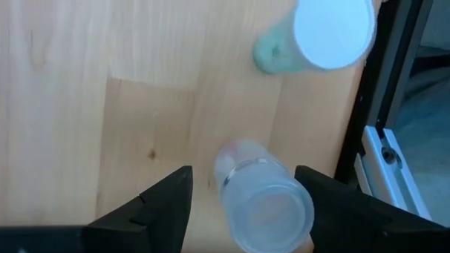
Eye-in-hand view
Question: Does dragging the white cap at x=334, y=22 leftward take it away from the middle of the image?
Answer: No.

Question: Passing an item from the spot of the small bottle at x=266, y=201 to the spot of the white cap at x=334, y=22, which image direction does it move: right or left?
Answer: Right.

